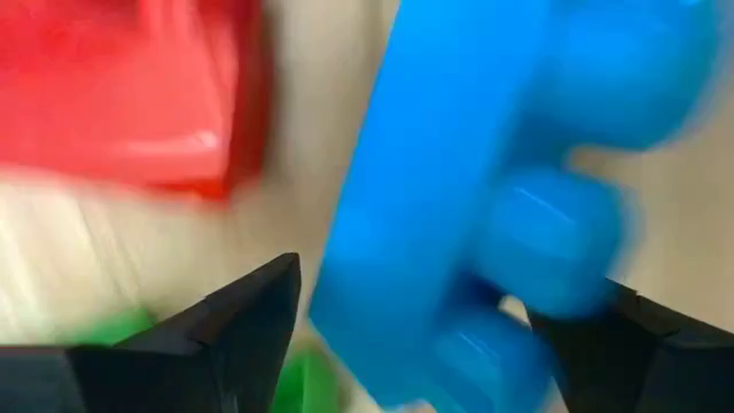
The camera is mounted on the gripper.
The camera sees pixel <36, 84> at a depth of 8.5 centimeters.
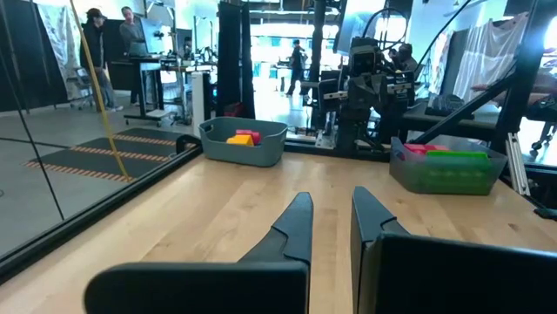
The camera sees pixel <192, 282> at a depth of 3.7 centimeters.
